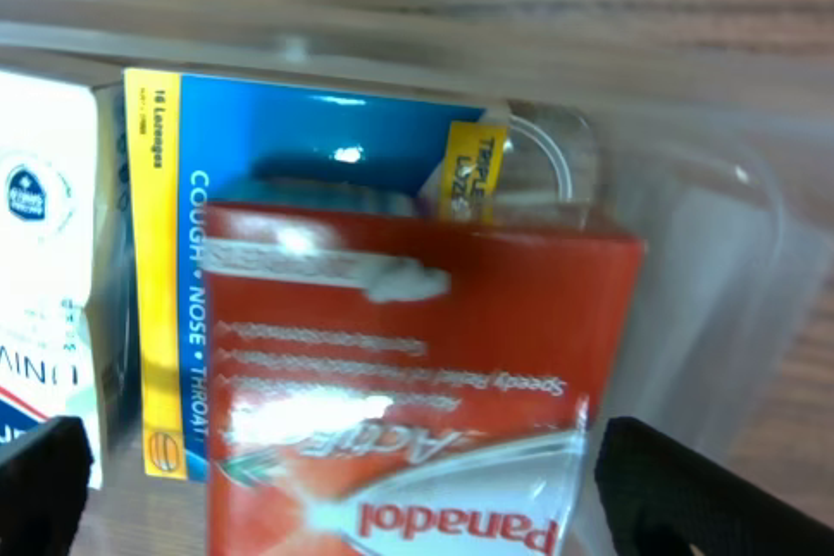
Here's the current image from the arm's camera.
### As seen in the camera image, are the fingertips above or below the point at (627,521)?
above

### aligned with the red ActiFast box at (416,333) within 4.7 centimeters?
yes

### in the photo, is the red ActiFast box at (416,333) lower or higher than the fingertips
higher

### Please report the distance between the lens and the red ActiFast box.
about 10.2 centimeters

